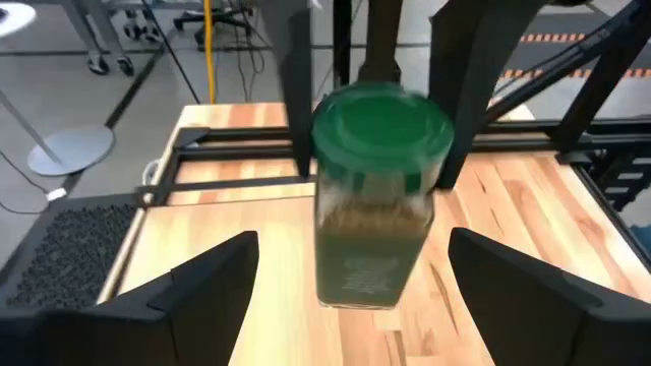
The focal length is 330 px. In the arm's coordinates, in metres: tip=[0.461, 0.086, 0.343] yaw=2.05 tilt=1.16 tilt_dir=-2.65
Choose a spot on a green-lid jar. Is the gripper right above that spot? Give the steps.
Green-lid jar: pixel (376, 193)
Spot straight below the gripper: (358, 244)
Gap right in the picture ≈ 0.006 m
Gap up in the picture ≈ 0.005 m
Picture right, in the arm's axes = (cos(yaw), sin(yaw)) = (cos(2.05), sin(2.05)) = (-0.461, 0.887)
Picture up, in the arm's axes = (-sin(yaw), cos(yaw)) = (-0.887, -0.461)
Move = gap right * picture right + gap up * picture up = 0.006 * (-0.461, 0.887) + 0.005 * (-0.887, -0.461) = (-0.007, 0.003) m
Target = tip + move = (0.461, 0.086) + (-0.007, 0.003) = (0.454, 0.089) m
Length of the move = sqrt((-0.007)^2 + 0.003^2) = 0.008 m
Lined up (within 0.02 m)? 0.008 < 0.02, so yes
